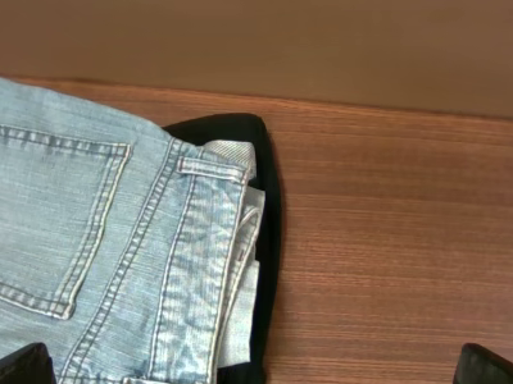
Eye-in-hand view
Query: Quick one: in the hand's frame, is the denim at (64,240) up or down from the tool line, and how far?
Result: 6.6 cm down
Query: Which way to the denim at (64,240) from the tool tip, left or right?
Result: left
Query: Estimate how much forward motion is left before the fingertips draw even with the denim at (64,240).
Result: ~17.6 cm
